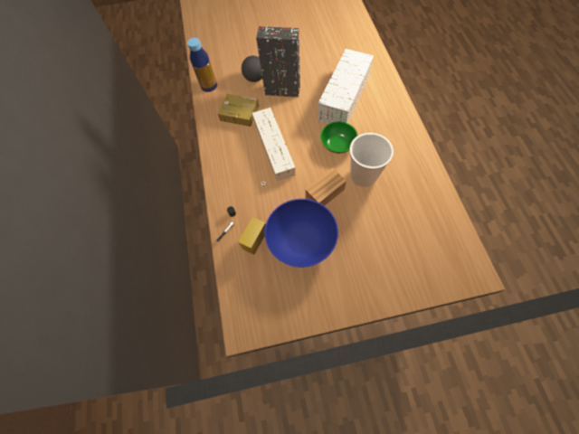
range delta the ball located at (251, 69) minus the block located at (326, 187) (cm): 13.8
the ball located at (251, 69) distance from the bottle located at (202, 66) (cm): 12.6
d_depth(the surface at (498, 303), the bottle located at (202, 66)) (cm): 71.4
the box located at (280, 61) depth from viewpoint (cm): 78.1
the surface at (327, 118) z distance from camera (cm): 82.2
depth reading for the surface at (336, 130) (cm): 81.7
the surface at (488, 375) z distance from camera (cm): 142.3
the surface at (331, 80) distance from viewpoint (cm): 81.1
